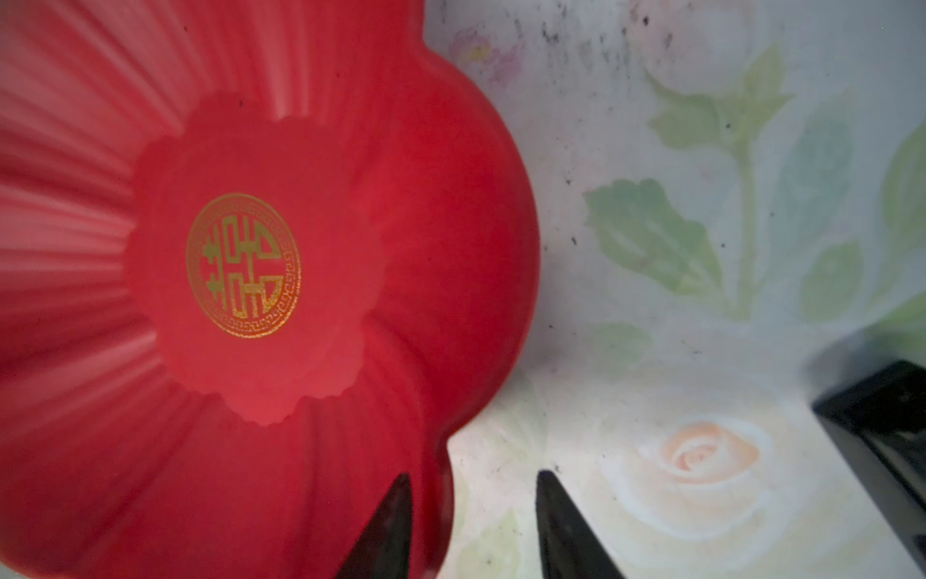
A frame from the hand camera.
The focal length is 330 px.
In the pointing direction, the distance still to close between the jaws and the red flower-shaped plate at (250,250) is 7 cm.
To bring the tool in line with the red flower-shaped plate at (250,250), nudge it left.
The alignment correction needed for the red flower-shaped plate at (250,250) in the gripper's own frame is 9 cm left and 4 cm up.
